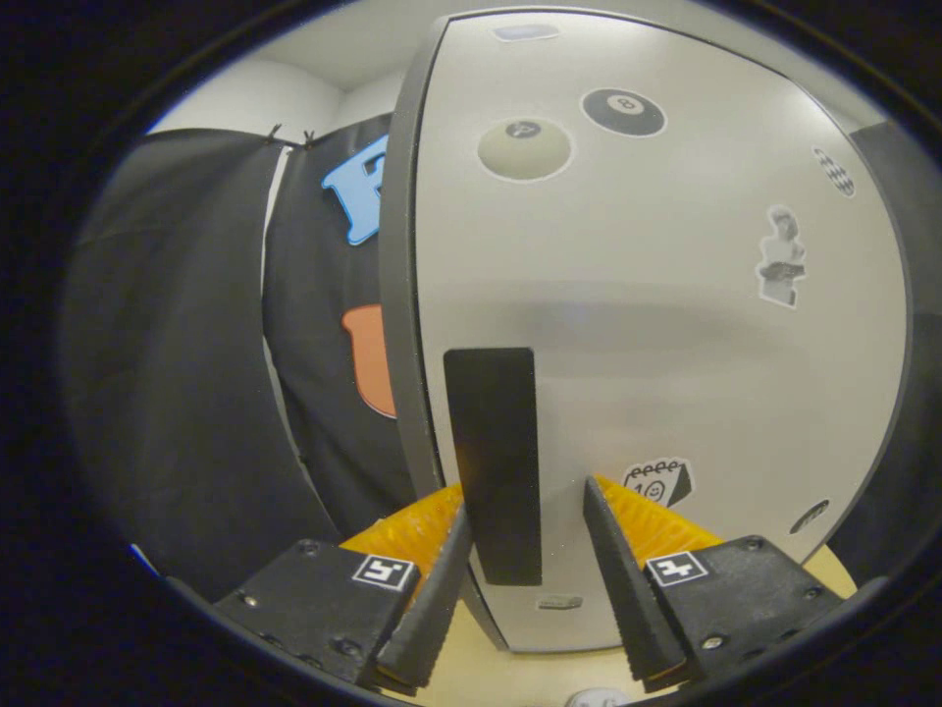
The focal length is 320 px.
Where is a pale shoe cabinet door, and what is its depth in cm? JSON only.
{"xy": [669, 325], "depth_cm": 13.7}
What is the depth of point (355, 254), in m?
0.636
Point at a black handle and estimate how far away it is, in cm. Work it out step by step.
Pixel: (497, 461)
Edge pixels: (459, 470), (538, 464)
Size in pixels = √((538 - 459)² + (470 - 464)²) = 79 px
True size ≈ 2.9 cm
Distance = focal length × true size / size in pixels = 320 × 2.9 / 79 = 11.7 cm
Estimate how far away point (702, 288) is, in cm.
13.4
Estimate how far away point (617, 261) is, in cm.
13.3
